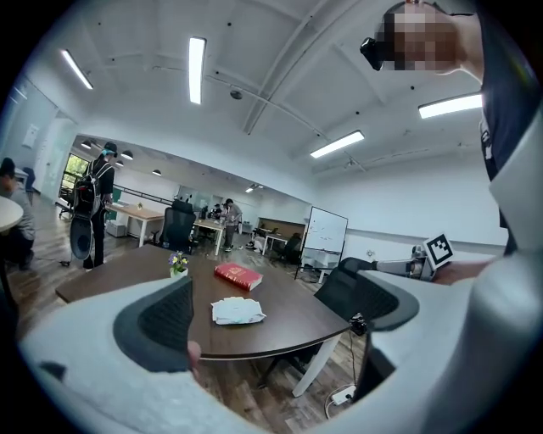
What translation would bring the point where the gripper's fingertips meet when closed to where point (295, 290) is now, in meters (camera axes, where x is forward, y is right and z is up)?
(0.695, 0.129, -0.471)

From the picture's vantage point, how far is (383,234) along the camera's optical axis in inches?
91.50

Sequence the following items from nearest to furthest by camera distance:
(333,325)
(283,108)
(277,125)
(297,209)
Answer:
(333,325)
(283,108)
(277,125)
(297,209)

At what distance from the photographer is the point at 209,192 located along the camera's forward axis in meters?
4.812

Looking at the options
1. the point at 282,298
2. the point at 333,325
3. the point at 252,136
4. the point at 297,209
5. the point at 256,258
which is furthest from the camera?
the point at 297,209

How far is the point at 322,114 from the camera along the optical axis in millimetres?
2141

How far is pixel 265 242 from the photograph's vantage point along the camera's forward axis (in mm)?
4485

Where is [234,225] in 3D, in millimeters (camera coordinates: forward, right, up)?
(3771, -1247, -341)

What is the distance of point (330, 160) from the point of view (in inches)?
136.57

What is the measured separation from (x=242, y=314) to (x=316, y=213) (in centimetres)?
257.8

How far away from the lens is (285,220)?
5344mm

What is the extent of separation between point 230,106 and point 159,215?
2.932m

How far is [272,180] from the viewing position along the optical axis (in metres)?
3.612

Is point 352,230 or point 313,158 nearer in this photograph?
point 352,230

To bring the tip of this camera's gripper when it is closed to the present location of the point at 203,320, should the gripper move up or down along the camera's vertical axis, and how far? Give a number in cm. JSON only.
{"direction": "down", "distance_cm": 33.8}

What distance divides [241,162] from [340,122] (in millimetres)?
2548

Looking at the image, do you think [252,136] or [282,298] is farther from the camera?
[252,136]

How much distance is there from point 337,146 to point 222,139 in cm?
276.8

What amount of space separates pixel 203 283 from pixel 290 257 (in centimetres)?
358.1

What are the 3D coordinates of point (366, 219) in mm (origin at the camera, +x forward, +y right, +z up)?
(2709, 2189, -128)

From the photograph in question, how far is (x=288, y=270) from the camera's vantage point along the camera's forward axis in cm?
334.1

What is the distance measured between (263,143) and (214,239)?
144.54 inches

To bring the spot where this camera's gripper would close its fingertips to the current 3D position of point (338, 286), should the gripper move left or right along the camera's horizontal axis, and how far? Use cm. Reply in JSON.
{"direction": "right", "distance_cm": 54.2}

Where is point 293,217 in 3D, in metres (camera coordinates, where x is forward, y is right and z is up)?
(4.968, 0.711, -0.107)

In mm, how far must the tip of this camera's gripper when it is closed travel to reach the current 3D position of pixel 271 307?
613

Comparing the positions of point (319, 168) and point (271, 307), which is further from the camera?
point (319, 168)

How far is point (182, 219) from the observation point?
1.900 meters
